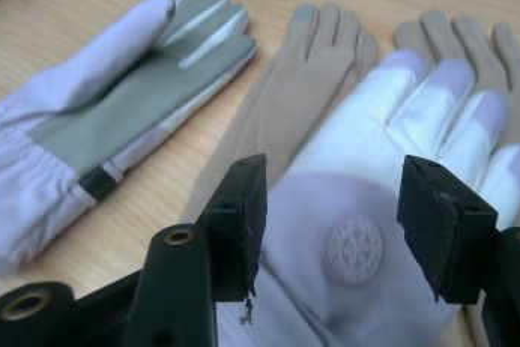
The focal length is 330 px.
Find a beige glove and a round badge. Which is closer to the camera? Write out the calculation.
Beige glove: at (325, 59), depth ≈ 23.0 cm
Round badge: at (356, 242), depth ≈ 14.1 cm
Comparison: 14.1 < 23.0
Closer to the camera: round badge
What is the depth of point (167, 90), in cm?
22.1
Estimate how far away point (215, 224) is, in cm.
7.1
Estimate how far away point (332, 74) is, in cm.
22.5
